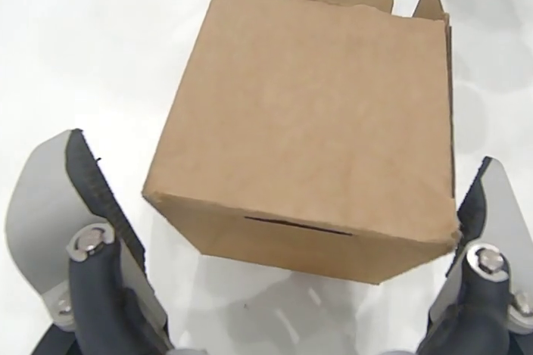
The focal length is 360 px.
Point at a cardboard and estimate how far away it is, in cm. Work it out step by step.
Location: (305, 147)
Edges: (175, 98), (451, 137)
Size in the image = √((451 - 175)² + (137 - 98)²) = 279 px
Real size ≈ 7.6 cm
Depth = focal length × real size / size in the image = 360 × 7.6 / 279 = 9.8 cm
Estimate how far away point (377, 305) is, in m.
0.156
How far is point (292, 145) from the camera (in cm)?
9.2
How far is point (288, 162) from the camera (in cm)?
9.0
